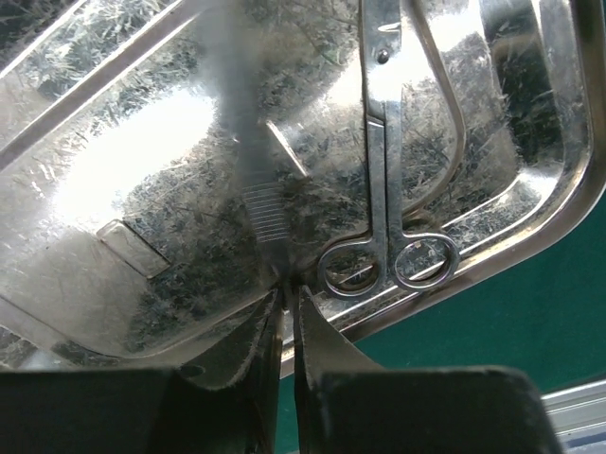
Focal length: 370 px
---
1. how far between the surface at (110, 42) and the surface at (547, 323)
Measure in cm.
approx 20.1 cm
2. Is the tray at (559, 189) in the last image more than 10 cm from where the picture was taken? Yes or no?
Yes.
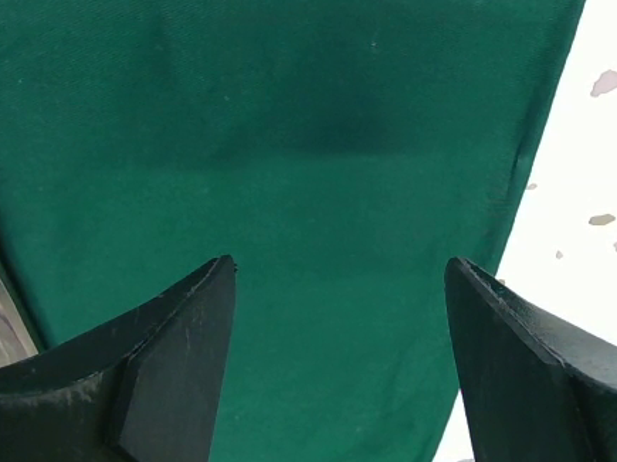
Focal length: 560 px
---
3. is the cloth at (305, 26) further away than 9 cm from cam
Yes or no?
Yes.
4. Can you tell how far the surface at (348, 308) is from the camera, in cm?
Maybe 22.7 cm.
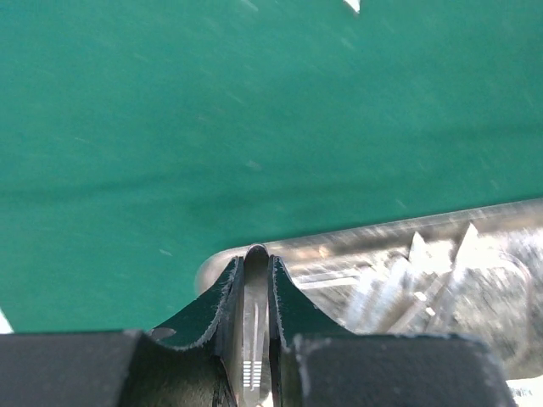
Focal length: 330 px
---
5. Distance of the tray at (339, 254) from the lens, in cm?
It's roughly 21.1 cm from the lens.
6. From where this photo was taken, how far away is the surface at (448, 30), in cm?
Depth: 15.9 cm.
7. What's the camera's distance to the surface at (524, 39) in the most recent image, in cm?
About 15.6 cm.
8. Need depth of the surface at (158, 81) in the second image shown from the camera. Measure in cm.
Estimated at 16.5 cm.
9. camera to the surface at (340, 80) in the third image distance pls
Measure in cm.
It's roughly 17.4 cm from the lens.
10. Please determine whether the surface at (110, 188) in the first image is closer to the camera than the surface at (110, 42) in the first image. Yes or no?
No.
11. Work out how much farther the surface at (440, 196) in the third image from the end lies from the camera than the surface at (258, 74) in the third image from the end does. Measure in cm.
My estimate is 2.8 cm.
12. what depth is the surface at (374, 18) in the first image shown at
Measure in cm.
Close to 9.5 cm.
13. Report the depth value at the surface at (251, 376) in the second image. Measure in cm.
About 25.3 cm.
